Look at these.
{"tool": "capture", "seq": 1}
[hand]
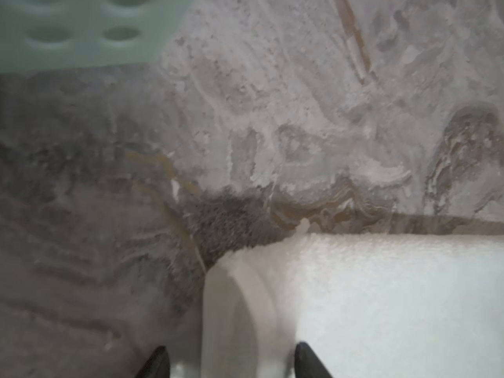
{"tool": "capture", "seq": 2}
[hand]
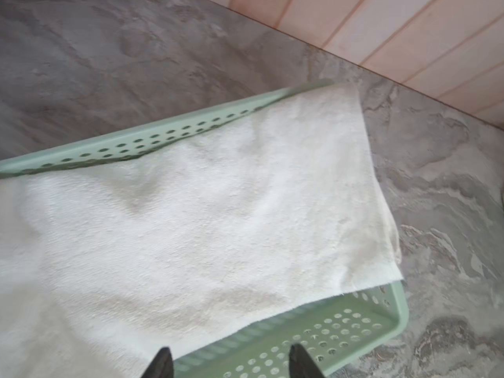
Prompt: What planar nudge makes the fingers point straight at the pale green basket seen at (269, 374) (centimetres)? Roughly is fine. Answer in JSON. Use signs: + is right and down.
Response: {"right_cm": 4, "down_cm": 18}

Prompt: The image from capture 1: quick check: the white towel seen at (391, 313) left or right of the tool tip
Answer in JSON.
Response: {"estimate": "right"}

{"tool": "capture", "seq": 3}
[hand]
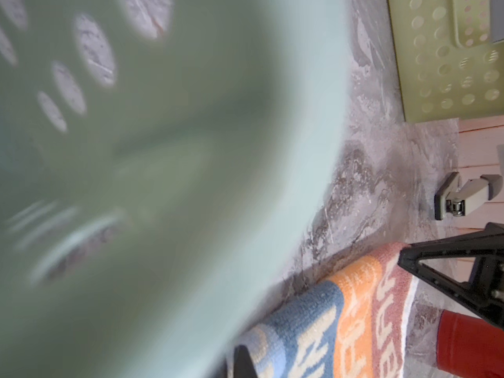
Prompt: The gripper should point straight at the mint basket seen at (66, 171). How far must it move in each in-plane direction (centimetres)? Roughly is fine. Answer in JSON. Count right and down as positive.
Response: {"right_cm": -5, "down_cm": -6}

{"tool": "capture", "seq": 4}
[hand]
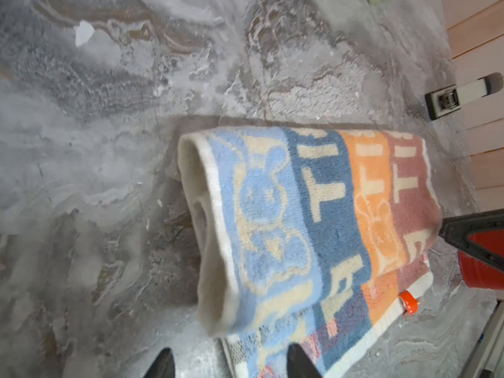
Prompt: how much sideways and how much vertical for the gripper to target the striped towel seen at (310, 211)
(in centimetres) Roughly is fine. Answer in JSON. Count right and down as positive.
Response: {"right_cm": 5, "down_cm": -2}

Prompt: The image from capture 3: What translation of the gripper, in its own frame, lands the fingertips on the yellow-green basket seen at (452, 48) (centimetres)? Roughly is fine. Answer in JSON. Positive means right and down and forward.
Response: {"right_cm": 20, "down_cm": -10, "forward_cm": 21}

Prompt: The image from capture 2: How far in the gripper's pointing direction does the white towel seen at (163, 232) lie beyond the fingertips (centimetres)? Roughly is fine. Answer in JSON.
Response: {"estimate_cm": 15}

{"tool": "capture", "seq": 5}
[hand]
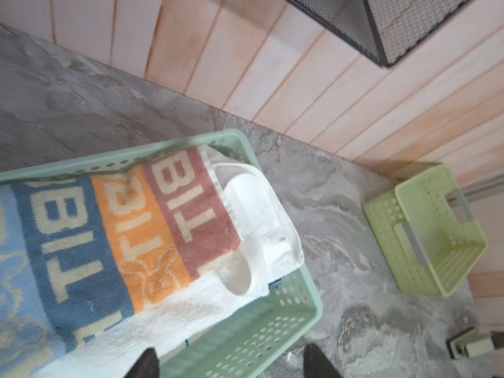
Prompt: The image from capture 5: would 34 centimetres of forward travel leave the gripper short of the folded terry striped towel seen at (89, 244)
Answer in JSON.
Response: {"estimate": false}

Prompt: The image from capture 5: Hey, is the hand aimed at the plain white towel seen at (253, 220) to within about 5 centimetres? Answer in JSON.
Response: {"estimate": false}

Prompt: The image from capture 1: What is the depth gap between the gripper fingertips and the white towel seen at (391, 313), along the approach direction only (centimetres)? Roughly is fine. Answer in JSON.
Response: {"estimate_cm": 3}

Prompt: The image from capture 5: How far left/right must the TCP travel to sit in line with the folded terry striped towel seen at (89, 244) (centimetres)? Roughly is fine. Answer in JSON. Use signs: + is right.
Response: {"right_cm": -13}

